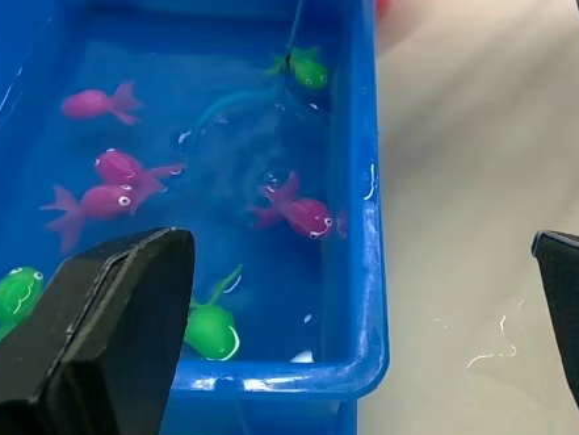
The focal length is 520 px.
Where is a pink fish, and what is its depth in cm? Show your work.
Location: (84, 105)
Endpoints: (66, 116), (136, 101)
Apparent size = √((136 - 66)² + (116 - 101)²) = 72 px
Physical size ≈ 3.6 cm
Distance = focal length × physical size / apparent size = 520 × 3.6 / 72 = 26.0 cm
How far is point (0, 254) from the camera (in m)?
0.213
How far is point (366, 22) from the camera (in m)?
0.228
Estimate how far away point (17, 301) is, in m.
0.192
